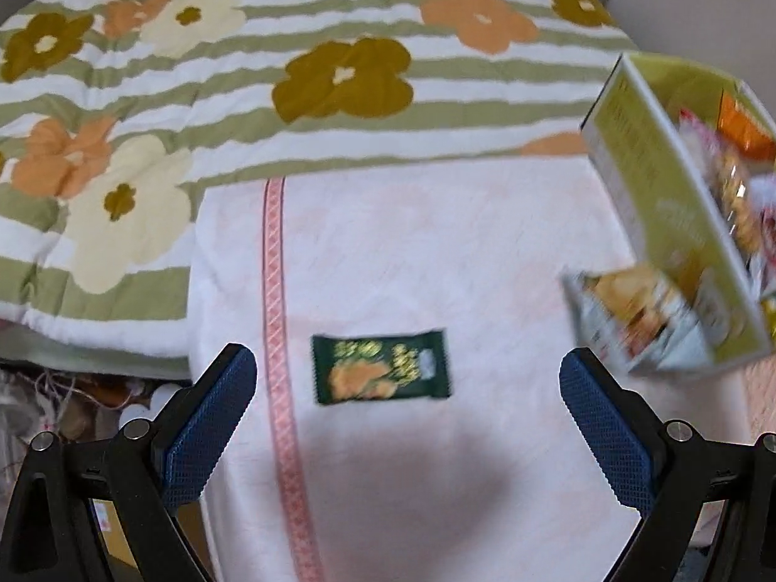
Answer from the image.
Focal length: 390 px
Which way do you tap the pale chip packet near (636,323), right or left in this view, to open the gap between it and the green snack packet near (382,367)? right
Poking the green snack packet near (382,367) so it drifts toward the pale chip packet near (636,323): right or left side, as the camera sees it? left
